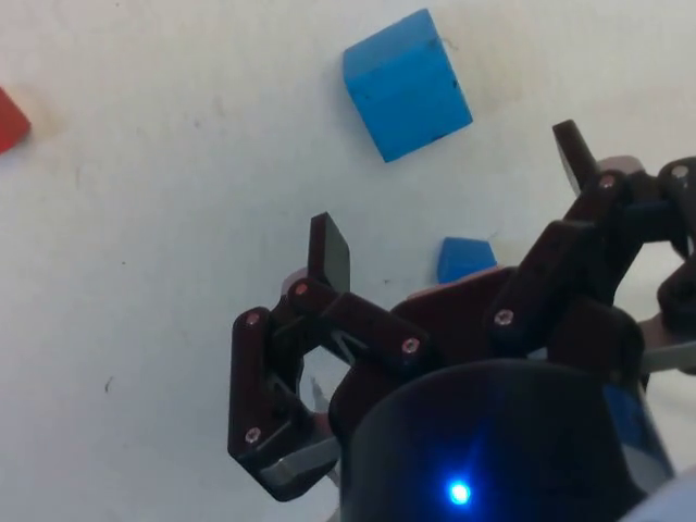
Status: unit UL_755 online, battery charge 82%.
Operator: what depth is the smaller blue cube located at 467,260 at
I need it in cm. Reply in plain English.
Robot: Around 40.8 centimetres.
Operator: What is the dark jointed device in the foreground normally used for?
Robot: Grasping and moving objects
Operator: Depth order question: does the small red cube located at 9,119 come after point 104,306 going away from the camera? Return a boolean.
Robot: false
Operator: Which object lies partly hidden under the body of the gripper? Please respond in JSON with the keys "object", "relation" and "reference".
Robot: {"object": "smaller blue block", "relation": "partly under", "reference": "gripper body"}
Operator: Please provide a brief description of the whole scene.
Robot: A dark two-fingered gripper with a glowing blue light is held open over a pale, lightly marked surface. A larger blue block lies beyond the fingers, and a smaller blue block is partly hidden by the gripper. Part of a red object is visible at the left edge.
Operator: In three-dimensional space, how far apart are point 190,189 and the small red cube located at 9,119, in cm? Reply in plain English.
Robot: It comes to 10.3 centimetres.
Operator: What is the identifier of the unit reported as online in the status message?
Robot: The unit reported as online is UL_755.
